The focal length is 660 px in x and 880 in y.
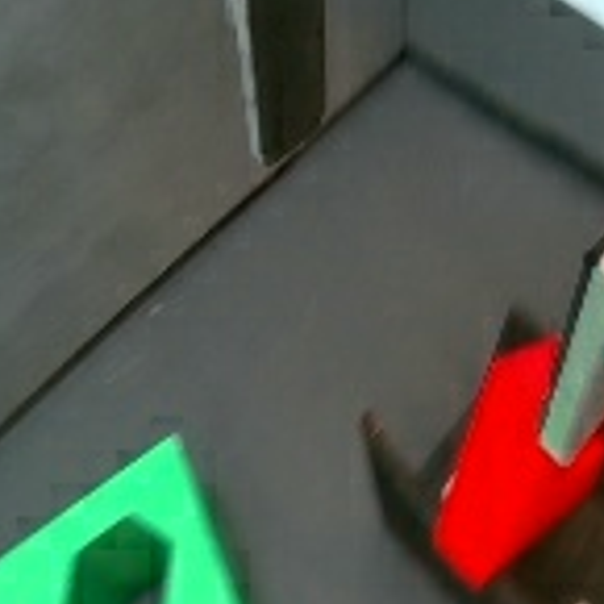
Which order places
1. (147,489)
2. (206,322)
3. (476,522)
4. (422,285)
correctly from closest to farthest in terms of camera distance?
(476,522) → (147,489) → (422,285) → (206,322)

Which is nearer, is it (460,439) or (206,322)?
(460,439)

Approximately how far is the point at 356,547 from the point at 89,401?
0.19m

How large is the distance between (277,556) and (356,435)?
0.07 meters

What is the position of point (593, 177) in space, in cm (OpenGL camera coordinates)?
(19.0, 6.2, -41.5)

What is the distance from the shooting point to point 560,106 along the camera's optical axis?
1.394 ft

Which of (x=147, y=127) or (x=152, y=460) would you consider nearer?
(x=152, y=460)

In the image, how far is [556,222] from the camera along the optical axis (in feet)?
1.32

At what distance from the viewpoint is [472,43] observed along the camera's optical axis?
47.2 cm

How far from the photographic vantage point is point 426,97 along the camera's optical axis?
19.38 inches

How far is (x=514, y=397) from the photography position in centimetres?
21.8

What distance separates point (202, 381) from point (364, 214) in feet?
0.45

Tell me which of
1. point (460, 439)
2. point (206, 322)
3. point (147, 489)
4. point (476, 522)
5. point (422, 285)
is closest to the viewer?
point (476, 522)

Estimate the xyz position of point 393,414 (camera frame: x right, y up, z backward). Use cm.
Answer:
(5.2, -4.7, -36.1)

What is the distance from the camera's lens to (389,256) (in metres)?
0.42

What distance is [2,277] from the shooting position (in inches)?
16.57

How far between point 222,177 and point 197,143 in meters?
0.02

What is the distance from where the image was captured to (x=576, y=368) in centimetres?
10.8

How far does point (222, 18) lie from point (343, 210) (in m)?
0.13

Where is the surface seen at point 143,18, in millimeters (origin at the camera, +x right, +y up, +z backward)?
(-102, 138, -453)

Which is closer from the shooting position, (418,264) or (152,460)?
(152,460)

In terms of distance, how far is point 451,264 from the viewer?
1.331 ft

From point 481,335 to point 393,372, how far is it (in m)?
0.05
